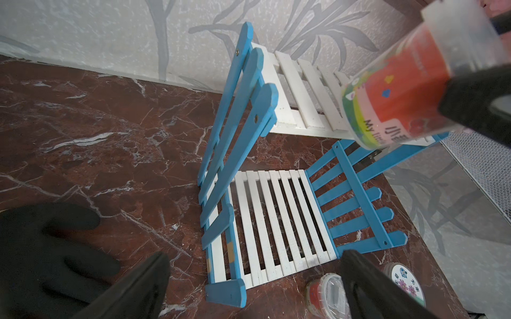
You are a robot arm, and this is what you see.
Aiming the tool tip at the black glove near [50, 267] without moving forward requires 252mm left and 125mm down.
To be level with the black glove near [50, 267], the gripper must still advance 79mm.
